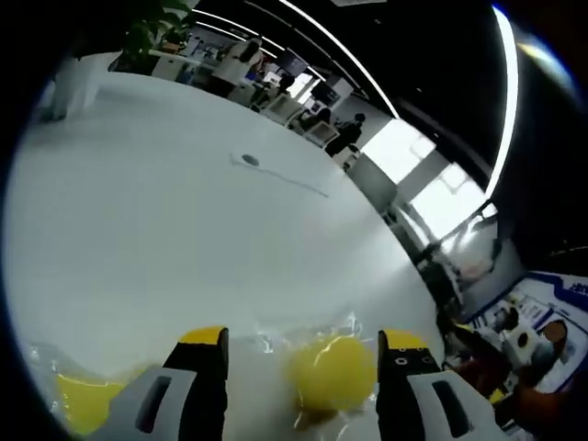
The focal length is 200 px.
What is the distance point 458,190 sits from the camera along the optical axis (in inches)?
124.22

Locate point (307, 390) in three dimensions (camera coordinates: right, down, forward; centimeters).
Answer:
(0.3, 12.0, 11.9)

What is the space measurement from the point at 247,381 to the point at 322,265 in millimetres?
202

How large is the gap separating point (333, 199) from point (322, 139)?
99.00 inches

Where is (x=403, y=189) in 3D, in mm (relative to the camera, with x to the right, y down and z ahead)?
(2353, -1131, 4036)

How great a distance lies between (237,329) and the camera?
147 millimetres

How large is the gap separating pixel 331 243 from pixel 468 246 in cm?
394.7

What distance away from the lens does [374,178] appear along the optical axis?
1.381 m

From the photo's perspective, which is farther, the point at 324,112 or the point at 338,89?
the point at 338,89

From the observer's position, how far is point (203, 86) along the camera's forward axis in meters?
1.742

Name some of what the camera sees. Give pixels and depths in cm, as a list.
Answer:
- small dark grey disc [250, 159]: 36.7 cm

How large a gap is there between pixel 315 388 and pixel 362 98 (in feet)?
22.128

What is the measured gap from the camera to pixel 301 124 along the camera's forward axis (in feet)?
9.222

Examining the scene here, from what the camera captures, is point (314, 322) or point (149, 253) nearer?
point (149, 253)

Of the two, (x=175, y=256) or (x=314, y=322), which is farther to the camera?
(x=314, y=322)

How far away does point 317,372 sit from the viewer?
0.417 feet

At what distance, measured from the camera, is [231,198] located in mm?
252

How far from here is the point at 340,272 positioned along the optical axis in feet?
1.032
